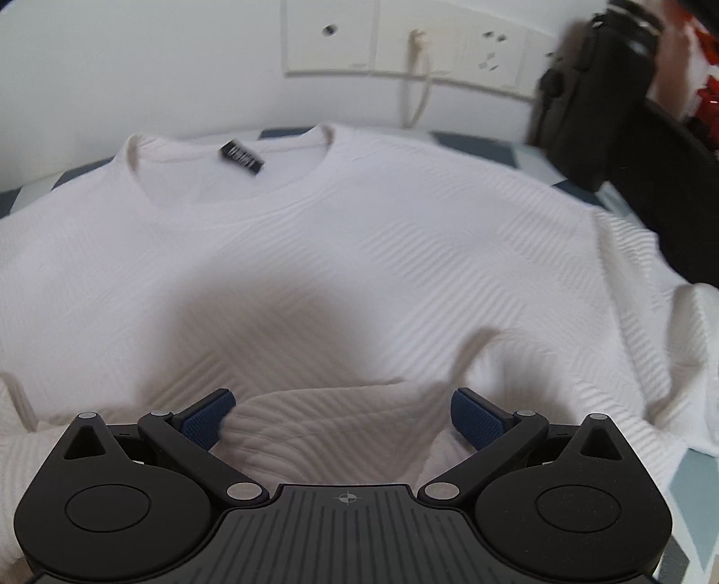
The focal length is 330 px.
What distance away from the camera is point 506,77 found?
28.1cm

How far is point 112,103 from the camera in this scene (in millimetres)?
247

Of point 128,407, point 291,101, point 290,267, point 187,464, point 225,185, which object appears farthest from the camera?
point 291,101

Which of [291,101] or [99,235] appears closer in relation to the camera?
[99,235]

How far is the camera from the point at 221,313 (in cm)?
17.8

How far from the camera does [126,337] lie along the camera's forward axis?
16.1 cm

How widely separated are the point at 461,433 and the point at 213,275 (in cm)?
16.4

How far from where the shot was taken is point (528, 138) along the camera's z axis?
0.35 metres

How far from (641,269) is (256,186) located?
13.58 inches

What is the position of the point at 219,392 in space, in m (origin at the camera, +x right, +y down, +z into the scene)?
(-0.053, 0.032, 0.122)

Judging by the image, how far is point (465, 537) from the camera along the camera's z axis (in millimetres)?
43

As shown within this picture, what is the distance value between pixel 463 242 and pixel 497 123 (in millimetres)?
235

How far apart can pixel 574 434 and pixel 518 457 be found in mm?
24

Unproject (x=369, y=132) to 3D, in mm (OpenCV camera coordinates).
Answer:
(15, -176, 294)

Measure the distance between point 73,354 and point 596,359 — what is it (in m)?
0.33

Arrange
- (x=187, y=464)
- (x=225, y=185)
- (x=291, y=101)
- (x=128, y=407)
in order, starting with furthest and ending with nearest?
(x=291, y=101) → (x=225, y=185) → (x=128, y=407) → (x=187, y=464)

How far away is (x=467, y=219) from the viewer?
0.790 feet

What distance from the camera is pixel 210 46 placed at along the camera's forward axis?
0.23m

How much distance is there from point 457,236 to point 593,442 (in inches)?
7.19

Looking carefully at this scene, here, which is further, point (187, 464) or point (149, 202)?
point (149, 202)

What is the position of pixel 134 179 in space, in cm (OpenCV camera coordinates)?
(-19.8, -11.9, 23.6)

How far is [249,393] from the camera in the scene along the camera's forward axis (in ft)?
0.49

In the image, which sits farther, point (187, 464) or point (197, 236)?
point (197, 236)
